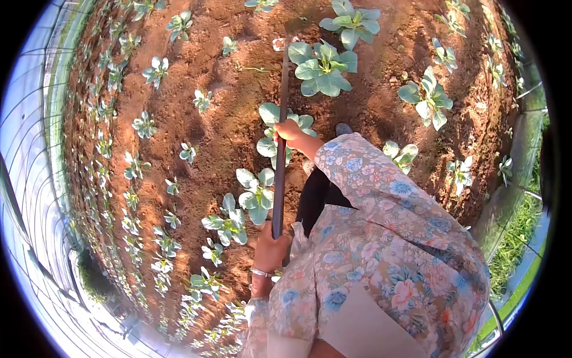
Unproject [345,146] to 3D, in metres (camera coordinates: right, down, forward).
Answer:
(0.141, -0.048, 0.348)

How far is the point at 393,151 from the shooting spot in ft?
2.90

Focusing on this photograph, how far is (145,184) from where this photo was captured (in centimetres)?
156.4

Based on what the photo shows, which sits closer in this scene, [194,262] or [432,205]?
[432,205]

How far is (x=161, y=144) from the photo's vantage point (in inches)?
56.25

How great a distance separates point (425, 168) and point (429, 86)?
60.2cm

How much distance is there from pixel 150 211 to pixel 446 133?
2.87 meters

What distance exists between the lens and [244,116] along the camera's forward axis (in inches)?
49.21

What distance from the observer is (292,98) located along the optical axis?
3.531 feet

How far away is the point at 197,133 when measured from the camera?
128.7 centimetres

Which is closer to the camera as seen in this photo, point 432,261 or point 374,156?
point 432,261

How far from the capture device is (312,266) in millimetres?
258

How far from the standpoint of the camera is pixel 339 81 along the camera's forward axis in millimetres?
812

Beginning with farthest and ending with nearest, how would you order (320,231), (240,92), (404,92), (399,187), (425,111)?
(240,92)
(404,92)
(425,111)
(320,231)
(399,187)

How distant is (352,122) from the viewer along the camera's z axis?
1.10m

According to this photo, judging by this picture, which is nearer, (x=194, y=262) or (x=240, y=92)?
(x=240, y=92)

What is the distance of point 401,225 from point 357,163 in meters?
0.15

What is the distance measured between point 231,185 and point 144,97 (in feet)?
4.07

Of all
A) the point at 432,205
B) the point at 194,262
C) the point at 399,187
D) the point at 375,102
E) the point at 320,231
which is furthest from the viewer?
the point at 194,262

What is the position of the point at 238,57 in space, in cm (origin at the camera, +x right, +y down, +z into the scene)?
(-24.3, -74.7, 102.7)

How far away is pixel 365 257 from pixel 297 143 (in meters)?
0.33

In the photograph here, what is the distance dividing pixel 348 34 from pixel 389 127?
0.63 m

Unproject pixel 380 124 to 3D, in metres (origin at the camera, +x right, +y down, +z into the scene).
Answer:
(0.689, -0.304, 1.032)
